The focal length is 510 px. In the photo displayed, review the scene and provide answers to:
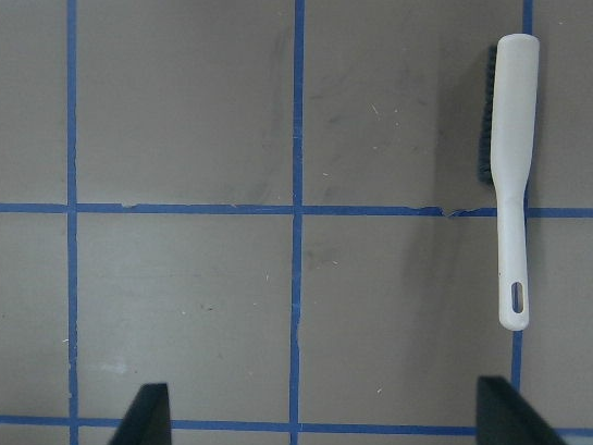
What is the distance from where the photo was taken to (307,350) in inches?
21.78

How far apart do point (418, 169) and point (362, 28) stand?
0.517 ft

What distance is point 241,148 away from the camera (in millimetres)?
534

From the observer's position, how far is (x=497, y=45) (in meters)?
0.493

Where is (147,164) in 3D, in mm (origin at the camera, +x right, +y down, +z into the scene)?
(-160, -62, 536)

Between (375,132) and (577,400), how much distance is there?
36.3 cm

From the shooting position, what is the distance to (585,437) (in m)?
0.561

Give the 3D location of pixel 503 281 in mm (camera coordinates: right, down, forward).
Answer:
(189, 54, 469)

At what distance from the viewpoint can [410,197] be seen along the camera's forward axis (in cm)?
53.9

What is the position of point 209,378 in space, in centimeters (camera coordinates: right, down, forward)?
(-9.6, 17.1, 55.6)

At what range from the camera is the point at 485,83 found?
52.7 cm

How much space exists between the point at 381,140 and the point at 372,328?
0.201 meters

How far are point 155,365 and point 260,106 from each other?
305mm

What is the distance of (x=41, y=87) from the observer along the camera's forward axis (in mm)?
529

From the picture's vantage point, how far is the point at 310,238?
1.780 ft

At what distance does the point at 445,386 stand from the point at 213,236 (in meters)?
0.299

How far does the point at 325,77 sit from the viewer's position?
527 mm

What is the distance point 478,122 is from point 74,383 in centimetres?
52.1
